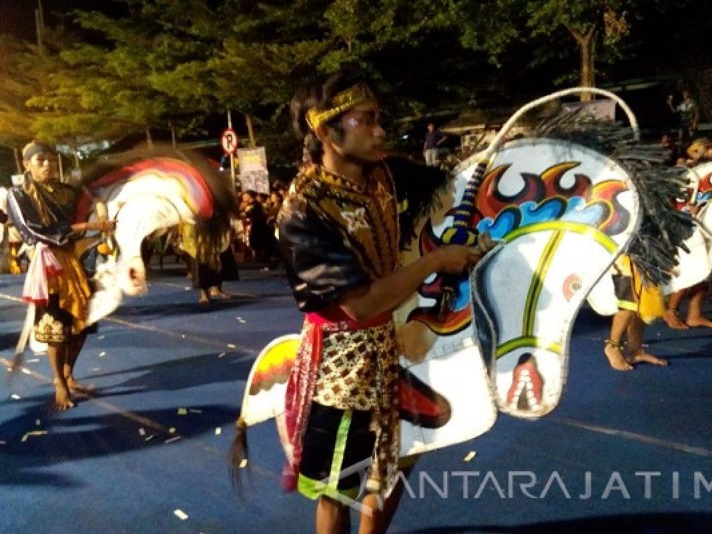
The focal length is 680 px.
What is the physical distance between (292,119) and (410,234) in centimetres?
49

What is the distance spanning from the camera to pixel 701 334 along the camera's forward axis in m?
5.89

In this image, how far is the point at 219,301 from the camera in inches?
355

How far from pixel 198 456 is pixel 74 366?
271cm

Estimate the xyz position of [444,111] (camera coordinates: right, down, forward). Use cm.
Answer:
(180, -317, 1389)

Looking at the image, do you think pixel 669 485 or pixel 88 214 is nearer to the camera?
pixel 669 485

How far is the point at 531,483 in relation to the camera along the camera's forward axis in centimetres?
326

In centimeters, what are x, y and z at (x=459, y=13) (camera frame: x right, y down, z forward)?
(152, -373, 1004)

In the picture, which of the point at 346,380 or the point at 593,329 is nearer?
the point at 346,380

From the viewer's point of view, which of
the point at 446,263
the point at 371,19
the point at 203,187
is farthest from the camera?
the point at 371,19

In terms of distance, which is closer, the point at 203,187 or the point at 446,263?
the point at 446,263

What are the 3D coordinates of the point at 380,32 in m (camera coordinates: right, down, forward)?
(0.42, -4.10, 11.93)

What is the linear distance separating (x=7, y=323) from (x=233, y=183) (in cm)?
669

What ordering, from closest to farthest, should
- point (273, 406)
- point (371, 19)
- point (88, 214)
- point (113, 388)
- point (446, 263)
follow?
1. point (446, 263)
2. point (273, 406)
3. point (88, 214)
4. point (113, 388)
5. point (371, 19)

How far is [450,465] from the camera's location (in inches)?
138

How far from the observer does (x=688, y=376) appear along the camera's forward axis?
4.77 meters

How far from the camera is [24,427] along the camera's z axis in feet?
14.7

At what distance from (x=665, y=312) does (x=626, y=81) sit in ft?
25.9

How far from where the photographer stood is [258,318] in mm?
7662

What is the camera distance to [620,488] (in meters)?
3.16

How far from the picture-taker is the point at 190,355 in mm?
6234

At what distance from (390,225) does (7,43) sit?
24431 mm

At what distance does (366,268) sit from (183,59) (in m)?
15.2
